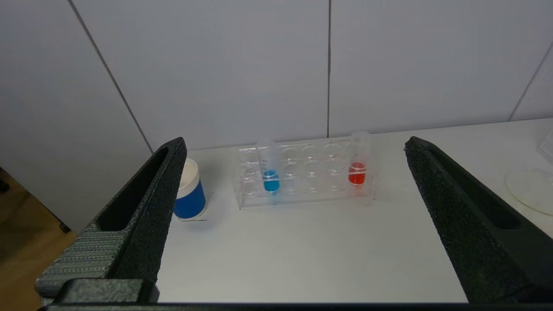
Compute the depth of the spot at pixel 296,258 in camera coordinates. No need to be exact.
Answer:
Somewhere near 43 centimetres.
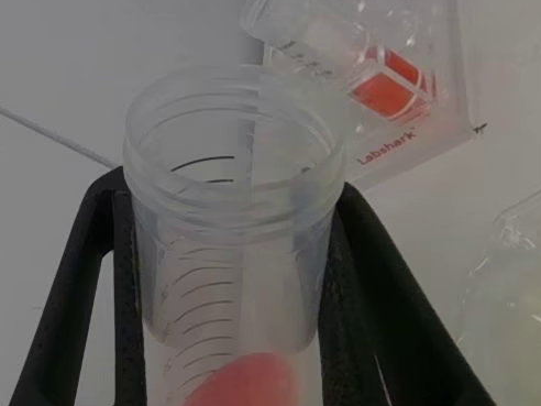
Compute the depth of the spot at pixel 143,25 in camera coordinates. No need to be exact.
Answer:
Somewhere near 51 centimetres.
